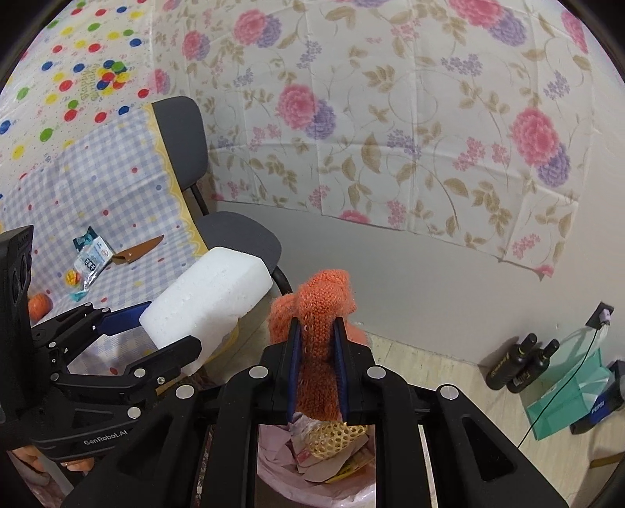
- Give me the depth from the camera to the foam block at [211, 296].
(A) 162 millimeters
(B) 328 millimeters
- A
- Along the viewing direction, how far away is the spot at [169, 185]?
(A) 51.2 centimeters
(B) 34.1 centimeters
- A
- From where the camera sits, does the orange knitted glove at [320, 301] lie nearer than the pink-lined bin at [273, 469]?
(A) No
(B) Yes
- B
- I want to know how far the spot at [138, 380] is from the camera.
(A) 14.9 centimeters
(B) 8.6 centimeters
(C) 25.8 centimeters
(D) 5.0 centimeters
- B
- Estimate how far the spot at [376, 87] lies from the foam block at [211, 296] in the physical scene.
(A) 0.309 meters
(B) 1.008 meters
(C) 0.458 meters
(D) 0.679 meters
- C
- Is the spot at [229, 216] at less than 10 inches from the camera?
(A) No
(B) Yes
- A
